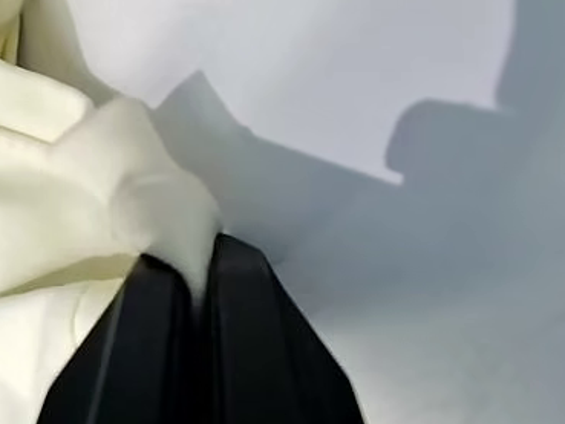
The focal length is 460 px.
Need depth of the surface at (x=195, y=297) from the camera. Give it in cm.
7.1 cm
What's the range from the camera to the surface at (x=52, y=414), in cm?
5.8 cm
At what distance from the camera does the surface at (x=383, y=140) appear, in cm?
7.9 cm
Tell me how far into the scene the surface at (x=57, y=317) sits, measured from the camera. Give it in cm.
11.2 cm
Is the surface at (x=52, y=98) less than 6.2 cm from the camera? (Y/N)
N
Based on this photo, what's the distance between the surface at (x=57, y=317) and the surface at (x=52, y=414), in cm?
6.1 cm
